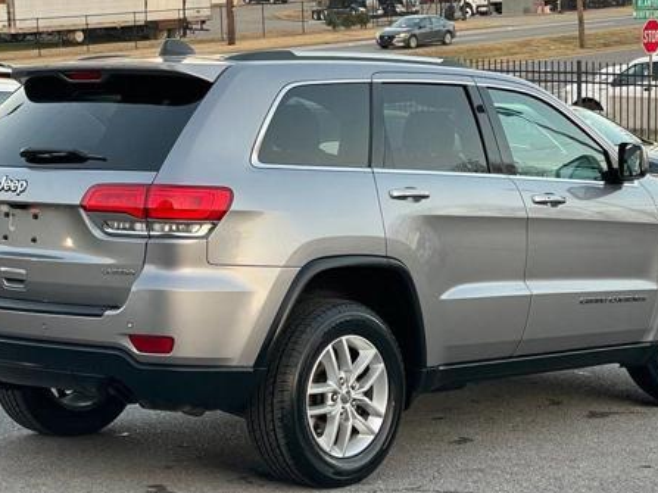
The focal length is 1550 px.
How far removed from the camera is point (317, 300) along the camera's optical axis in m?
6.47

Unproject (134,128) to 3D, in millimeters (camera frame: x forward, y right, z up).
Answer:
(6246, -780, 472)

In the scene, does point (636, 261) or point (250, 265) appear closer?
point (250, 265)

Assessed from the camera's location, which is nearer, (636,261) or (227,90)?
(227,90)

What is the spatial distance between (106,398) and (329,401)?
1329mm

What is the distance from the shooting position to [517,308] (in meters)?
7.18

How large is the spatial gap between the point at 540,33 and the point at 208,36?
1545 cm

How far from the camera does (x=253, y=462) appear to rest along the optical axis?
6.97 meters

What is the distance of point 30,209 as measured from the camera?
6247 millimetres

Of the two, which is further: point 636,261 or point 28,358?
point 636,261

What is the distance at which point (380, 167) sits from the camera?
22.0 ft

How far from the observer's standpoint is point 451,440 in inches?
296

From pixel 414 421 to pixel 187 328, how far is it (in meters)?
2.30

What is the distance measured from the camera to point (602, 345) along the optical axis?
7.69 m

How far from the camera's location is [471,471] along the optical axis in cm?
691

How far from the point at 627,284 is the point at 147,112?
2756 millimetres

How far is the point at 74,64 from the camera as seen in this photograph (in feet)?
21.4

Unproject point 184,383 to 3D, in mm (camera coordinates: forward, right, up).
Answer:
(6020, -559, -531)

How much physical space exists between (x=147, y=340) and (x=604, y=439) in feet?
8.87

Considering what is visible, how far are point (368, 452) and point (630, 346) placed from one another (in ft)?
6.23

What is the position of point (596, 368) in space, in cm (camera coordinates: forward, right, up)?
(951, 164, -75)
